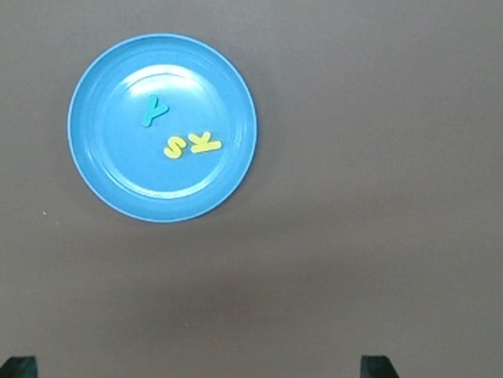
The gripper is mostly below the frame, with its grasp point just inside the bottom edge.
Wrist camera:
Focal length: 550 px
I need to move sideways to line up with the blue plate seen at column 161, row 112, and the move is 70 mm to the left.
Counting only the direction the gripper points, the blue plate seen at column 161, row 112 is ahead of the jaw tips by 429 mm.
